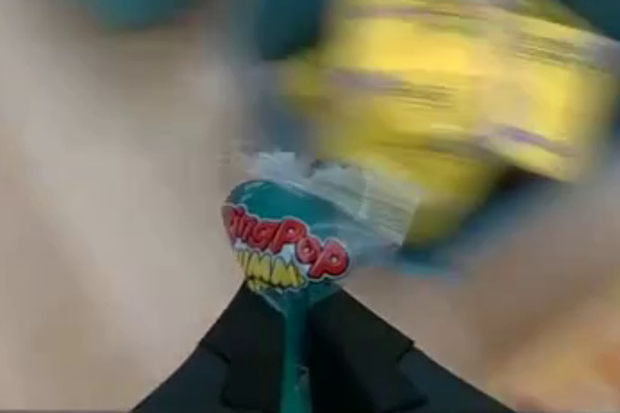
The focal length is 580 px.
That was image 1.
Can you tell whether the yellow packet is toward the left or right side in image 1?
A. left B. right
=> B. right
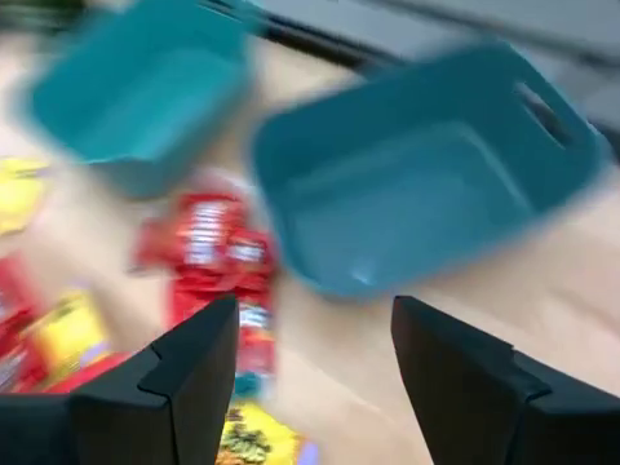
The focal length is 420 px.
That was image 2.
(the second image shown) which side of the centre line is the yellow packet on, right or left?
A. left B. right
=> A. left
